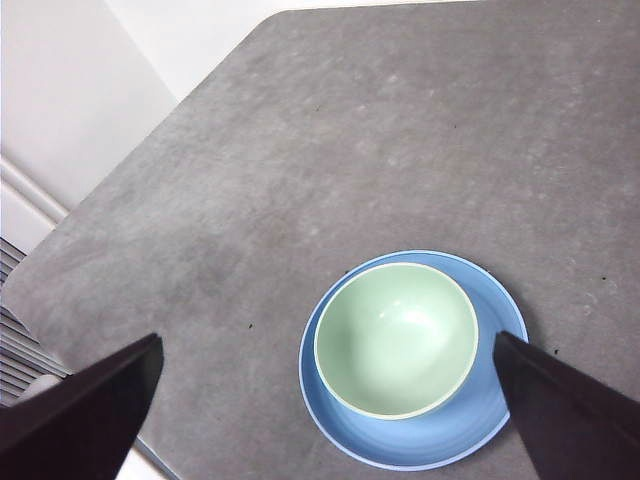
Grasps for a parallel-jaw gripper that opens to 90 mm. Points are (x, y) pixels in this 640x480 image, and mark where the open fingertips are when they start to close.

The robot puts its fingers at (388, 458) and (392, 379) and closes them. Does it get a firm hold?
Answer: Yes

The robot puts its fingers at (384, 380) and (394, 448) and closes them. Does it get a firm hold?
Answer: Yes

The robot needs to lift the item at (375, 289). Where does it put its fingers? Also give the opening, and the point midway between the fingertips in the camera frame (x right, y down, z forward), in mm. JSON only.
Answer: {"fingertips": [[319, 388], [370, 359]], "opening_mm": 52, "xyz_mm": [15, 119, 396]}

